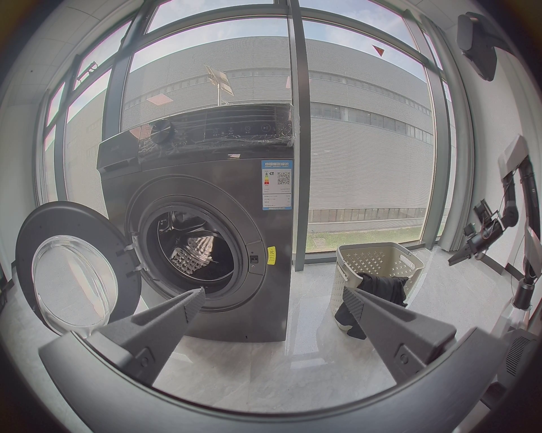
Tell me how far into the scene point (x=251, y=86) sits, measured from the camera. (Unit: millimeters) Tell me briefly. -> Measured from the camera, point (x=251, y=86) is 753 mm away.
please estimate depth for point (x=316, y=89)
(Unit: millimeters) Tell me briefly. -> Looking through the camera, point (x=316, y=89) is about 723 mm away.
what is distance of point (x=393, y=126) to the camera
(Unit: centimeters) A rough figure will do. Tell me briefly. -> The estimated depth of point (x=393, y=126) from the camera is 81 cm.
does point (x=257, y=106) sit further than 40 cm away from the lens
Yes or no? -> No.
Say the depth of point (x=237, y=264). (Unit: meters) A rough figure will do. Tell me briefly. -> Along the camera's viewing axis, point (x=237, y=264) is 0.38 m out.
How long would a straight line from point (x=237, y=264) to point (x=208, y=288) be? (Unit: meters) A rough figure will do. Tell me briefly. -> Point (x=237, y=264) and point (x=208, y=288) are 0.20 m apart.
